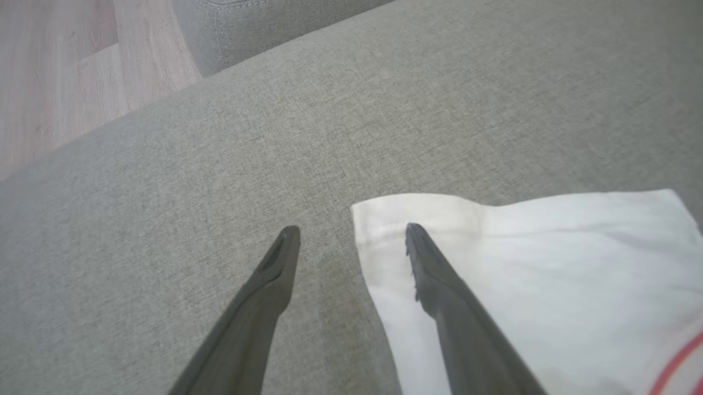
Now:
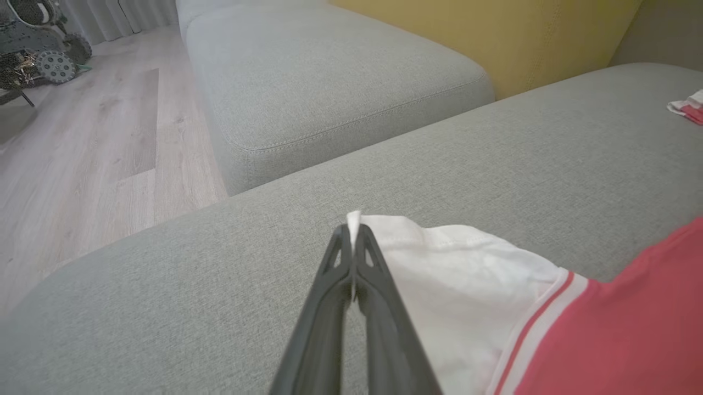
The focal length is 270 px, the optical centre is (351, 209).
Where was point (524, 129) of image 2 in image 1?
out of view
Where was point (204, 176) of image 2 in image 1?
[179, 51]
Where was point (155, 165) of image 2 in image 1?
[117, 39]
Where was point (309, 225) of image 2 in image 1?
[318, 138]
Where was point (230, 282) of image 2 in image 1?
[196, 236]
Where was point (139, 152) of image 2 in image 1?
[96, 21]
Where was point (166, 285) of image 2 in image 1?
[103, 235]
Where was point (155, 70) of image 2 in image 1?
out of view
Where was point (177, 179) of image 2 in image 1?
[146, 56]
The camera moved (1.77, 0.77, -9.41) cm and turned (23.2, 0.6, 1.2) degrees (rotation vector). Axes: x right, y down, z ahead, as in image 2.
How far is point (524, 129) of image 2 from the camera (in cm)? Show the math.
Match in image 1: out of view, so can't triangulate
Depth ~ 30.8 cm
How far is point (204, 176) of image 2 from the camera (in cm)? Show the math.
Match in image 1: (179, 51)
Lens distortion: small
Without the rotation = (179, 51) rotated by (-23.2, -0.6, -1.2) degrees = (196, 178)
Disparity in x = 196 - 204 = -8 px, too small to triangulate
Depth ~ 90.2 cm
